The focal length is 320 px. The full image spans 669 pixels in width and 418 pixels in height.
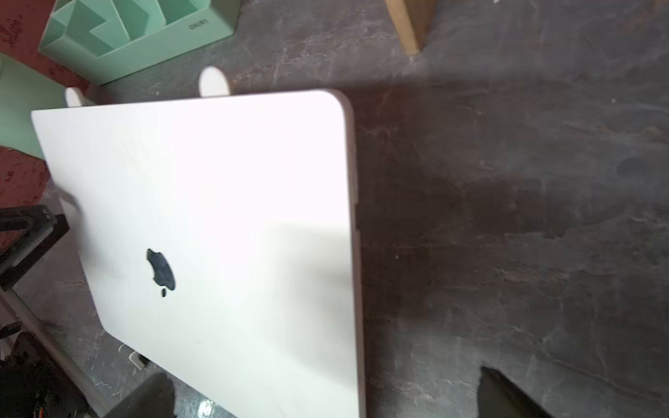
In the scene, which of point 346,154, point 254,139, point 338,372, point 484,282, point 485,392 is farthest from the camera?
point 484,282

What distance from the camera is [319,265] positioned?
0.485ft

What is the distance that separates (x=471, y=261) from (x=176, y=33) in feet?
1.413

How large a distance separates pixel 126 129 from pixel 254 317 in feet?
0.444

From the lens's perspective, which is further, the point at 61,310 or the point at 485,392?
the point at 61,310

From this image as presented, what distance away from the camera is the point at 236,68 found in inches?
14.85

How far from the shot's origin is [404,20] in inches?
9.39

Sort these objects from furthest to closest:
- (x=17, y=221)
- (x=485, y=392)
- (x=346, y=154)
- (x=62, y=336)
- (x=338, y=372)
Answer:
(x=62, y=336) > (x=17, y=221) > (x=338, y=372) > (x=346, y=154) > (x=485, y=392)

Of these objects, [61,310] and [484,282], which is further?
[61,310]

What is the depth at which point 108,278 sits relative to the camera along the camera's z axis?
27.6 cm

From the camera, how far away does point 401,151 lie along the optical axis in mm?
254

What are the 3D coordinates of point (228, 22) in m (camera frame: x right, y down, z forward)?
(-0.132, -0.215, 0.389)

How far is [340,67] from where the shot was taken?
0.305 m

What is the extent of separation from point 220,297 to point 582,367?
20.3 cm

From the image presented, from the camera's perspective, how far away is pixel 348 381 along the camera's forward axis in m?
0.162

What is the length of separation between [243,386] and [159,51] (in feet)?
1.434

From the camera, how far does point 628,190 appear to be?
0.186 m

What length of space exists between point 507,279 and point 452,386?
0.069 metres

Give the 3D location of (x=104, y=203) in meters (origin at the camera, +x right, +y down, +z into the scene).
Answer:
(-0.179, -0.004, 0.240)

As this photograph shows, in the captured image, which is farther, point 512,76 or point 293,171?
point 512,76

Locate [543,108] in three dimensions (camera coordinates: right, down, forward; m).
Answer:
(0.136, -0.061, 0.217)

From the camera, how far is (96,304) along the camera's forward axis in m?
0.313

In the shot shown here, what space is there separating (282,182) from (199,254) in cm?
8.7
